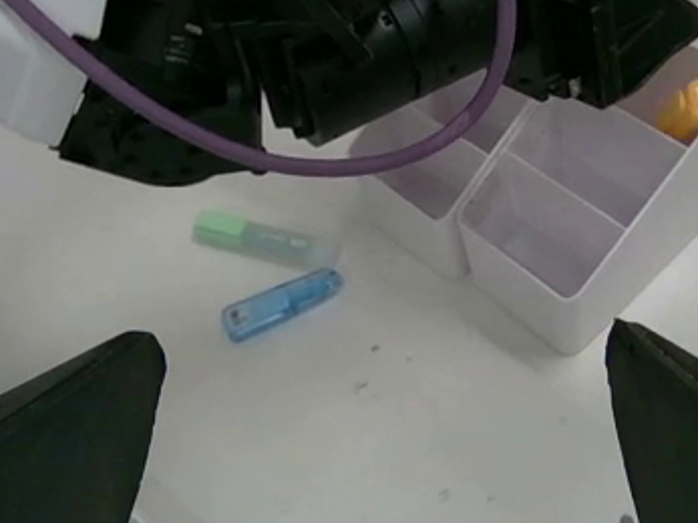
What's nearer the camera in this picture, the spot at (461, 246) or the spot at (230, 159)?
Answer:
the spot at (230, 159)
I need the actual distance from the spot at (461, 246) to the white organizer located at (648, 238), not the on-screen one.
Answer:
4.6 in
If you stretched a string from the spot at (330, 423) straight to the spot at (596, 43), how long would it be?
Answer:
11.2 in
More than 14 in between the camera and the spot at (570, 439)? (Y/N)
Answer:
Y
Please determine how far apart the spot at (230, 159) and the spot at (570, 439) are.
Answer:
10.3 in
